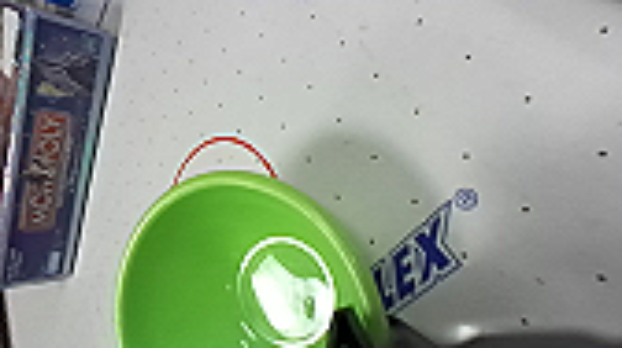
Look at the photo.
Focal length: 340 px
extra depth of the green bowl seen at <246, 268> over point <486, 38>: 5 cm
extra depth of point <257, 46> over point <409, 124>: 6 cm
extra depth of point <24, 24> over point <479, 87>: 15 cm
